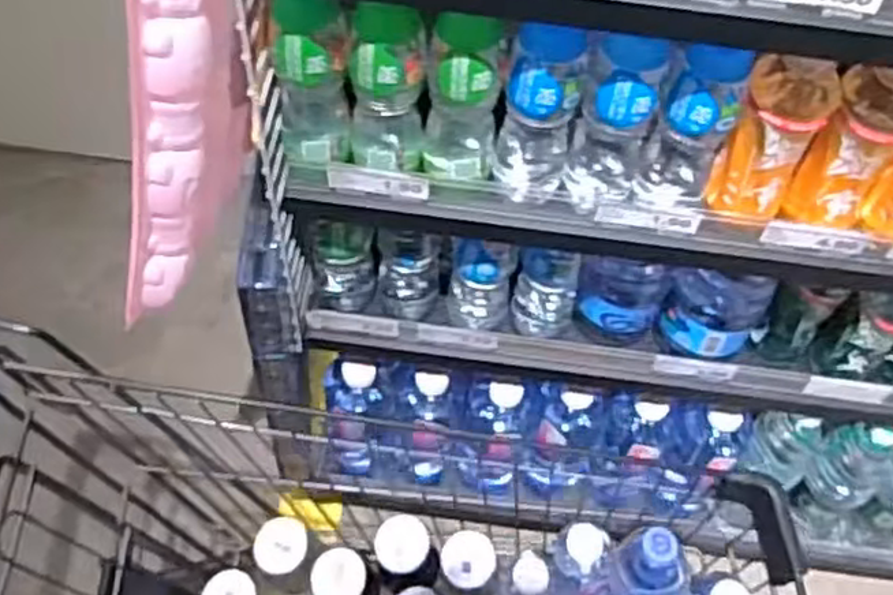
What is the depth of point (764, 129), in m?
0.698
